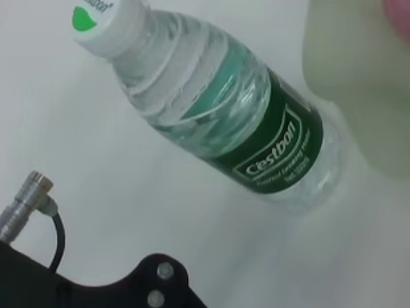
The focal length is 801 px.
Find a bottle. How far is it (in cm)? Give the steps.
Position in the image: (213, 112)
Edges: (169, 141), (240, 43)
Span in the image = sqrt((240 - 169)**2 + (141 - 43)**2) = 121 px
True span ~ 5.8 cm
Depth = focal length * true span / span in the image = 801 * 5.8 / 121 = 38.4 cm
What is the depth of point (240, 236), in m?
0.47
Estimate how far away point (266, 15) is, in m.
0.53
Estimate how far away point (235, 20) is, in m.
0.55
